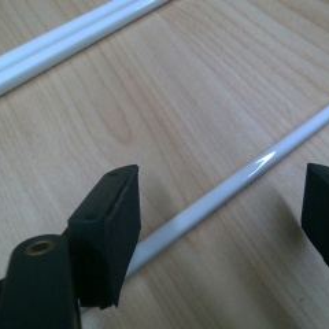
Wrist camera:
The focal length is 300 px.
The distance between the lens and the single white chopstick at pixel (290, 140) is 11.5 centimetres.
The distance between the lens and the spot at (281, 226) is 10.5 centimetres.
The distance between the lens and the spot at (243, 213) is 10.9 centimetres.
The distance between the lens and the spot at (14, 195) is 12.0 centimetres.
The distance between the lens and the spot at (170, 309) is 10.0 centimetres.
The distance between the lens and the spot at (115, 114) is 12.8 centimetres.
